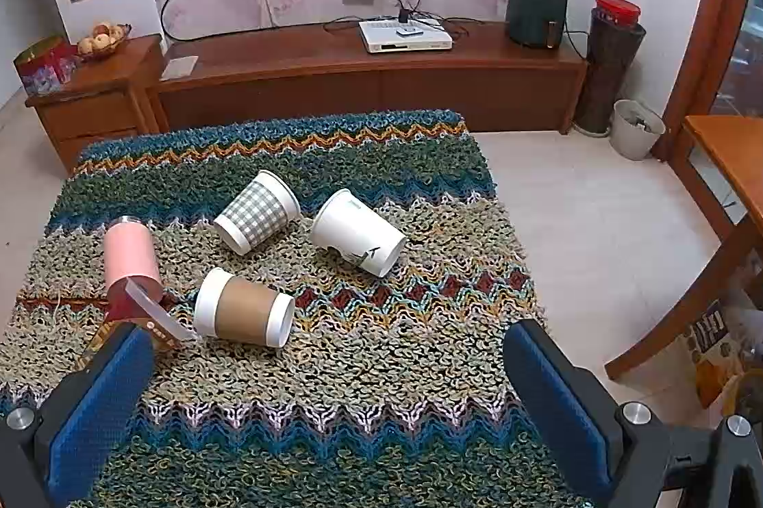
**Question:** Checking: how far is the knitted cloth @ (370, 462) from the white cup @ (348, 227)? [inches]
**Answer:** 9.2

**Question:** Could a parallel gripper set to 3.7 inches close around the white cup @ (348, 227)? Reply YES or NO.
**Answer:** YES

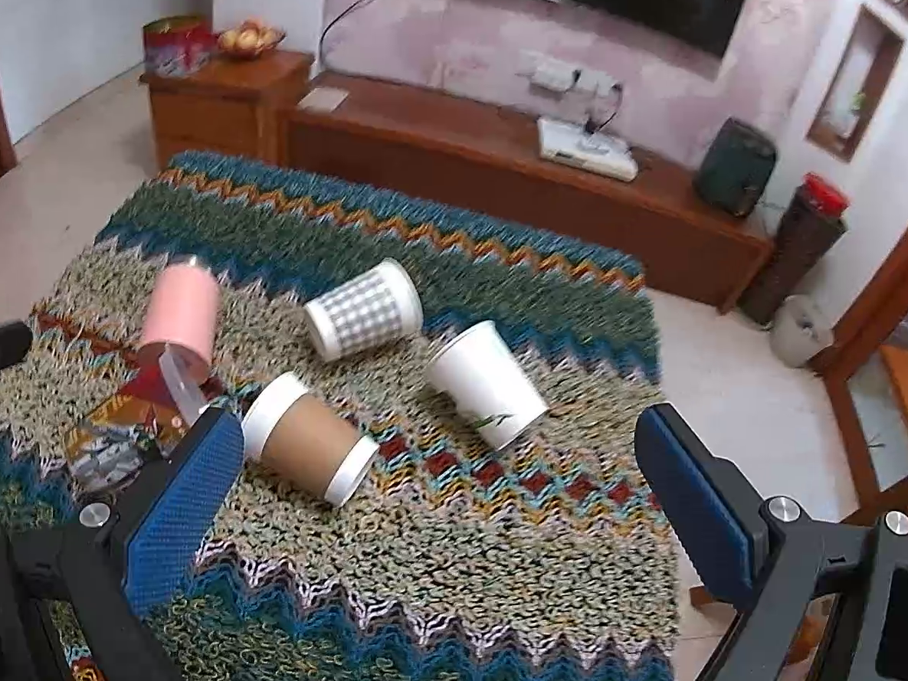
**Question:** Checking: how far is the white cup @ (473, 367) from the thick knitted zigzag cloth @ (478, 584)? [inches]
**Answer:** 6.5

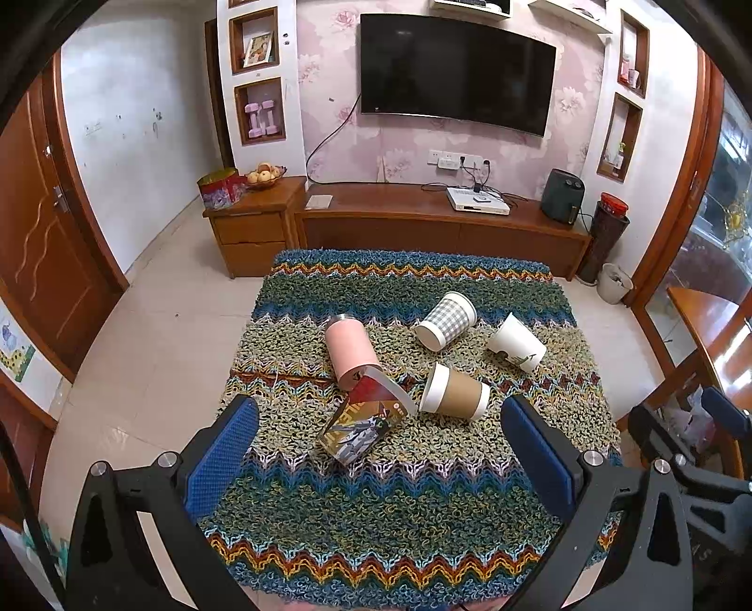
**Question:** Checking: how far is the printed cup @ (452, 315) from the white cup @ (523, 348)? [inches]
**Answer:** 4.9

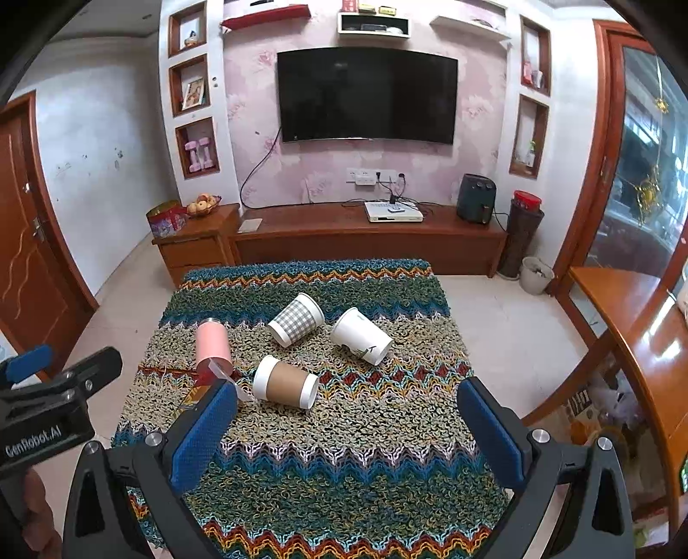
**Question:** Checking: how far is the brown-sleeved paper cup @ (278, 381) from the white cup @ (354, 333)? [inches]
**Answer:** 5.6

